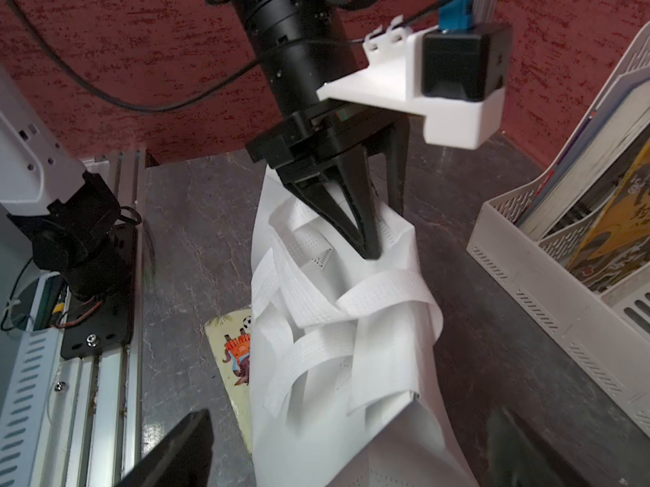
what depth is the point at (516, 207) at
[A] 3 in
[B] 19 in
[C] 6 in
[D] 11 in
[B]
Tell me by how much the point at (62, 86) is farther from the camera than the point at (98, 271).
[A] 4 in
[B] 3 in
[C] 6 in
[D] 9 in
[C]
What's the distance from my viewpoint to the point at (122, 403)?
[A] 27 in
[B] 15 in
[B]
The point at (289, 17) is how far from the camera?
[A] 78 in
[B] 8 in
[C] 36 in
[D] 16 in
[B]
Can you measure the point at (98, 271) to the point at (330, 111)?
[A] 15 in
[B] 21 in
[A]
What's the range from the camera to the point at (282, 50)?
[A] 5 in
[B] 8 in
[B]
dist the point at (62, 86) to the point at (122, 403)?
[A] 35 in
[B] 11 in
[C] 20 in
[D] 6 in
[C]
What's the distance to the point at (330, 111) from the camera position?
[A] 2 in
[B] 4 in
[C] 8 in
[C]
